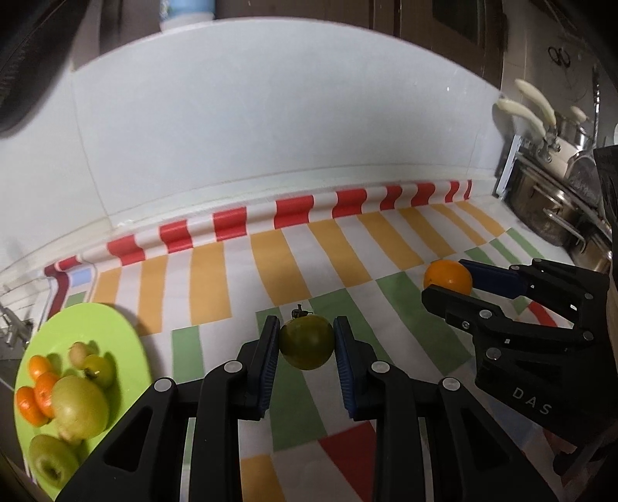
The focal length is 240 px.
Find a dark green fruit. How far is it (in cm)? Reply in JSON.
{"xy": [306, 341], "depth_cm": 10.5}
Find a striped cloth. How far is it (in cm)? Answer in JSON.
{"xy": [278, 266], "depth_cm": 23.9}
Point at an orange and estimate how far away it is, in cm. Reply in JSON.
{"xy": [448, 276], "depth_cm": 13.3}
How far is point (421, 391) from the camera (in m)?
0.064
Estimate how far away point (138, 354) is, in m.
0.139
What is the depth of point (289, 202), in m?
0.259
